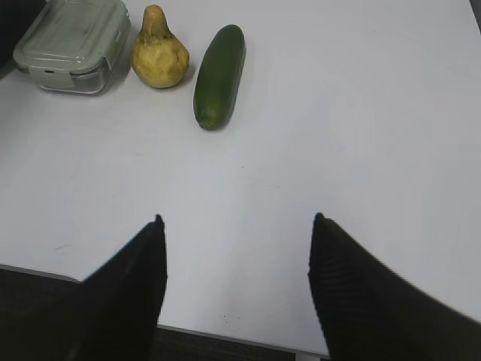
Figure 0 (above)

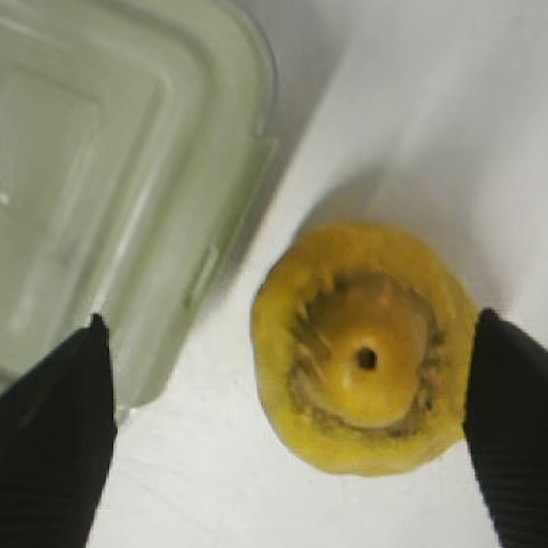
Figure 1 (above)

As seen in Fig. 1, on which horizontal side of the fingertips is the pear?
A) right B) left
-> A
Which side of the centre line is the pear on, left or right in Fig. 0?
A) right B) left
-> B
